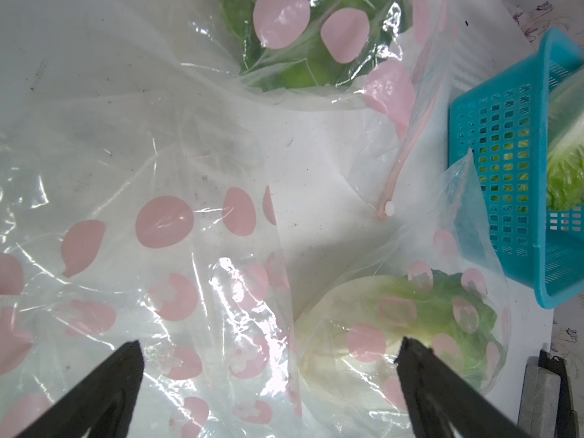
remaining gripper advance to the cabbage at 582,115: 10 inches
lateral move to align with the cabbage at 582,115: 14 inches to the right
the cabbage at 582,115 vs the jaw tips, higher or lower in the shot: higher
